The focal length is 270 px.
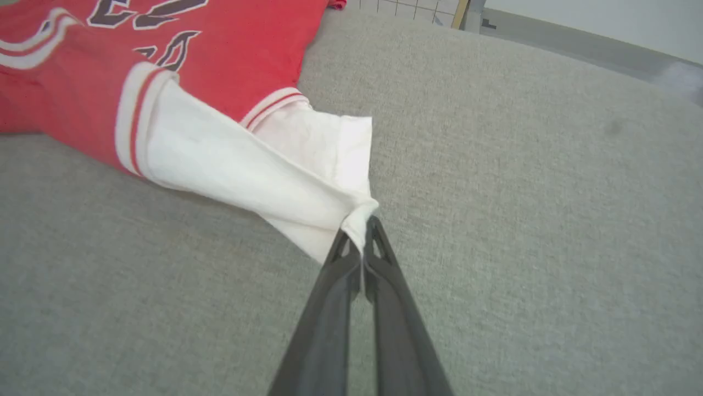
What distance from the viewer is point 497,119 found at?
194 millimetres

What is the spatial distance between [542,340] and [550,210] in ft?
0.24

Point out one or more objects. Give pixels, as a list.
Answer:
- garment (219, 159)

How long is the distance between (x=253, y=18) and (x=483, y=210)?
234 millimetres

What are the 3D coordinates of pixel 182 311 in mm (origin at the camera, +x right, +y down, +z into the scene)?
(-83, 56, 131)

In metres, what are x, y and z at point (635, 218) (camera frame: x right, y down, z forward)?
(0.178, 0.013, 0.163)

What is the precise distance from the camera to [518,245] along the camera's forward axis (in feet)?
0.49

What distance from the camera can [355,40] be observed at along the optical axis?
0.23 metres

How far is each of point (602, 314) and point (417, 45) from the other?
8.94 inches

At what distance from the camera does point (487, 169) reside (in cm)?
17.2

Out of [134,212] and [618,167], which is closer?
[134,212]

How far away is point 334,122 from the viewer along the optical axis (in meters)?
0.17

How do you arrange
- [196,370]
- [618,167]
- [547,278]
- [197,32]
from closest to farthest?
1. [196,370]
2. [547,278]
3. [618,167]
4. [197,32]

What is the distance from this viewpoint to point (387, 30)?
0.796 feet

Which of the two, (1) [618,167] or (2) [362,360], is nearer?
(2) [362,360]

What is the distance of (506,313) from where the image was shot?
5.30 inches

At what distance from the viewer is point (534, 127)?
0.629 feet

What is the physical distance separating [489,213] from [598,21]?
956 mm
